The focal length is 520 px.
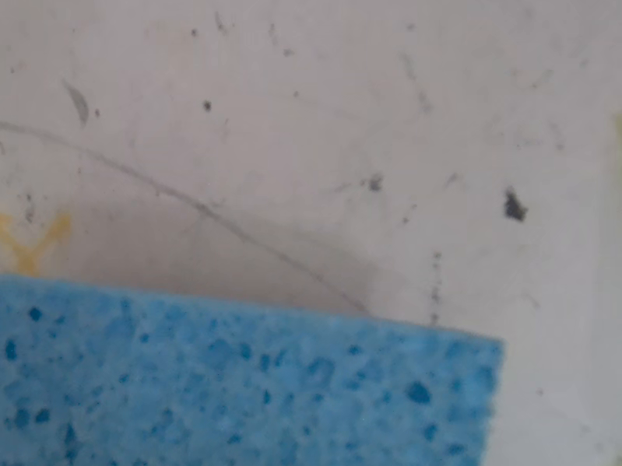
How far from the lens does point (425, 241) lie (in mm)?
112

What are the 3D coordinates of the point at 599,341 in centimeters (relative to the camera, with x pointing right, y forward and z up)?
(5.3, 11.6, -2.1)

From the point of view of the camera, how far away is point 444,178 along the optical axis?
113 mm

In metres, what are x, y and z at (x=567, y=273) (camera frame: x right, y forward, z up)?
(0.047, 0.115, -0.009)

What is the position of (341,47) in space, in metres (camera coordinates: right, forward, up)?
(0.004, 0.110, 0.032)

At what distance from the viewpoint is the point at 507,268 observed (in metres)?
0.114

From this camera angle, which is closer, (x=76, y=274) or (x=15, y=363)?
(x=15, y=363)

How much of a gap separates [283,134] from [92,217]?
0.041m

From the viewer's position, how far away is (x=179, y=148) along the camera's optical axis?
10.5 cm

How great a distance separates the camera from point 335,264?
0.109 meters

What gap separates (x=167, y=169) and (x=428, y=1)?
5.5cm

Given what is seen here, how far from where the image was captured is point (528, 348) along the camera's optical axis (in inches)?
4.50

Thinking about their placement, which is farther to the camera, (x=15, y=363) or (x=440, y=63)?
(x=440, y=63)

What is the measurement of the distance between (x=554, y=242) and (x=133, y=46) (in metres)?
0.088

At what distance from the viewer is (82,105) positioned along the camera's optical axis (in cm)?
10.3

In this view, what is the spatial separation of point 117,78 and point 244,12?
0.027m

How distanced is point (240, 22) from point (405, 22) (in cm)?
3.0

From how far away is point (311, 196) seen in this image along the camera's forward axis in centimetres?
10.9

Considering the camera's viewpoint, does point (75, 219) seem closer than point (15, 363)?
No

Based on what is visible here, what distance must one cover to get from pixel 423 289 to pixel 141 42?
0.234ft

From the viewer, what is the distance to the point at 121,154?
4.07 inches
